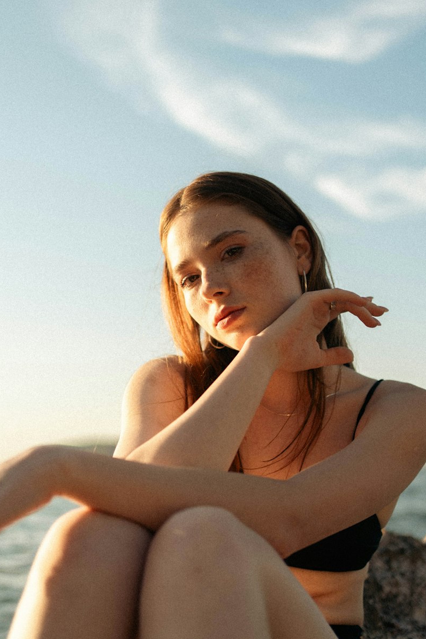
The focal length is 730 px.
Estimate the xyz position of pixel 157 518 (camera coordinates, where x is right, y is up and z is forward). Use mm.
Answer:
(-158, -560, 2039)

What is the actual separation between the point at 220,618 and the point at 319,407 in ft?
5.64

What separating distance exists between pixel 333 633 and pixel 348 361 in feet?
4.19

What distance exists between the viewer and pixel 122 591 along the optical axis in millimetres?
1852

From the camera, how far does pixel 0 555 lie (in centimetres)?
885

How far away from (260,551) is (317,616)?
0.84 ft

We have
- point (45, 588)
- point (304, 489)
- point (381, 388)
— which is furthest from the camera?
point (381, 388)

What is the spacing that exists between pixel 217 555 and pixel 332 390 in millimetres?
1726

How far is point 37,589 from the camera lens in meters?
1.81

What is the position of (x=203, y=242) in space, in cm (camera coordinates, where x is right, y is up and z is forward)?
(-4, 33, 312)

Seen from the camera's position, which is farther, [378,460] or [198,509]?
[378,460]

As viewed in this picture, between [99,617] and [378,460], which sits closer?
[99,617]

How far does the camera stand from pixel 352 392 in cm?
324

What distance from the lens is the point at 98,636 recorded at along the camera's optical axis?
179cm

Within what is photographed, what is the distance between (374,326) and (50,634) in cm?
193

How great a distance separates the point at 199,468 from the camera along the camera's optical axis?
2.15 m

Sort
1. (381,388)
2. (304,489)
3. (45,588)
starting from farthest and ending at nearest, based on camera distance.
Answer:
(381,388) > (304,489) > (45,588)

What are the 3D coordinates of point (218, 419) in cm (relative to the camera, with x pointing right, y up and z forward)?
(2, -32, 234)

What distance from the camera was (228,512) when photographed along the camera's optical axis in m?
1.87

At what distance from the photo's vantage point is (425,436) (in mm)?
2600

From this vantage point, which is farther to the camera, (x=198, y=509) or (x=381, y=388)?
(x=381, y=388)

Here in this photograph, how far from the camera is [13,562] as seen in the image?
8477 mm

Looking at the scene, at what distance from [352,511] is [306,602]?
0.53 meters
